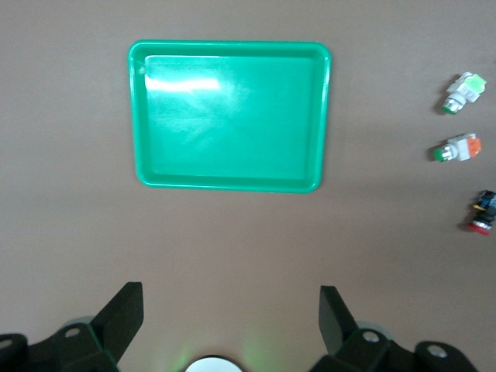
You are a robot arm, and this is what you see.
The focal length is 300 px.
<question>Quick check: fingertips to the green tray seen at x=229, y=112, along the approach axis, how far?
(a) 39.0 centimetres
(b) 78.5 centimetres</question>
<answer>(a)</answer>
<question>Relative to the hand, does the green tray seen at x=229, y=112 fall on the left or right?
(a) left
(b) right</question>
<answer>(a)</answer>
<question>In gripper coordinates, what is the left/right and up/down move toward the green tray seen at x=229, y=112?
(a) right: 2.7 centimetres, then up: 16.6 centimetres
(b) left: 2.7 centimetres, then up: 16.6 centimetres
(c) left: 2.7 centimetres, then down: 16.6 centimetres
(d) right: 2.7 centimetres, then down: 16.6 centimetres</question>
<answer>(b)</answer>
